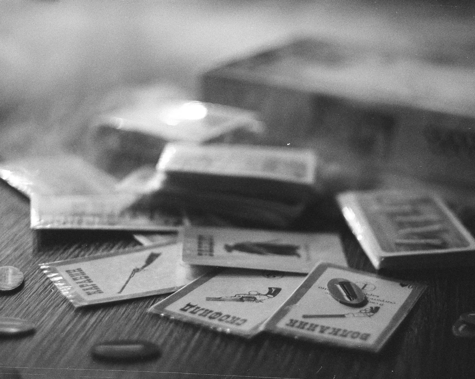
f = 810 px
**Let me know the length of the black oval token at <126, 350>.**
3.1 centimeters

**Between the card with cyrillic text at <122, 274> and the black oval token at <126, 350>, what's closest to the camera?**
The black oval token

**What is the longest measurement of the card with cyrillic text at <122, 274>?**
8.3 centimeters

**Please tell me the depth of the game card with revolver at <231, 300> as seen from the camera.**
41.0 centimeters

